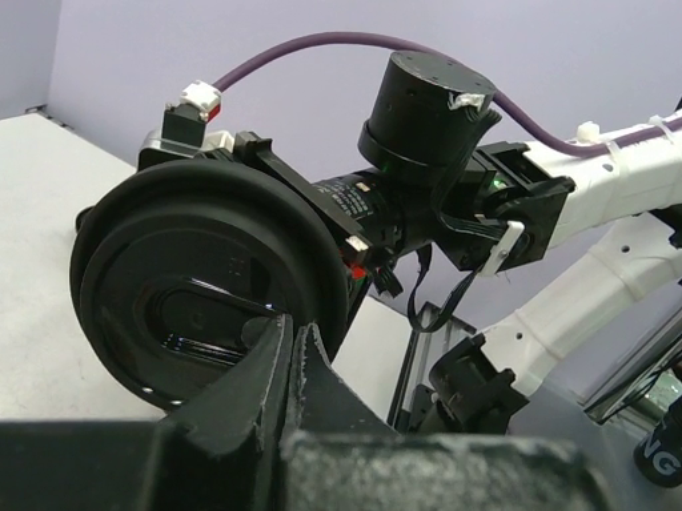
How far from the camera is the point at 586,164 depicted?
0.355m

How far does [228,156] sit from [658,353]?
2.422 feet

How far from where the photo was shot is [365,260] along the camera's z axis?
0.750 ft

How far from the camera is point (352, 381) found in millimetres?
635

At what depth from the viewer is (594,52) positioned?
0.660 metres

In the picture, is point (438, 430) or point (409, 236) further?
point (438, 430)

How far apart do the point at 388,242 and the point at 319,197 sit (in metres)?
0.057

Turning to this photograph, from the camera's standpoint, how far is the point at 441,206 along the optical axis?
0.965 feet

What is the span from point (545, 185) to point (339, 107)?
49.5cm

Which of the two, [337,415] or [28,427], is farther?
[337,415]

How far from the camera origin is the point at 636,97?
0.667 metres

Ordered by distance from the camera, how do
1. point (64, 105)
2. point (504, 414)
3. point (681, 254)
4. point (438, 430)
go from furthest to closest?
1. point (64, 105)
2. point (438, 430)
3. point (504, 414)
4. point (681, 254)

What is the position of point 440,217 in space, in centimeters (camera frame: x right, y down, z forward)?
(5.5, -2.1, 29.6)

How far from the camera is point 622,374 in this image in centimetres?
79.2

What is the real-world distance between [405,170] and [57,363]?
38.6 centimetres

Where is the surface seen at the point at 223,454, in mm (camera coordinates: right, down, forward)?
(-10, 17, 43)

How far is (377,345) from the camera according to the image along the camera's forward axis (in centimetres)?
71.7

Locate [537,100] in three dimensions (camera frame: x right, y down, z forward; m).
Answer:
(0.255, -0.201, 0.700)

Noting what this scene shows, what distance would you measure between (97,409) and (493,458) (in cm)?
49.5

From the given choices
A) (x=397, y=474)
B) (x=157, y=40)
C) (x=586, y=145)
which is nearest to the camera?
(x=397, y=474)

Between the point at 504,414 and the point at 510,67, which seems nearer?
the point at 504,414

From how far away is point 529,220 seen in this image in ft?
1.054

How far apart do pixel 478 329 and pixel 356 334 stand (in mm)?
250
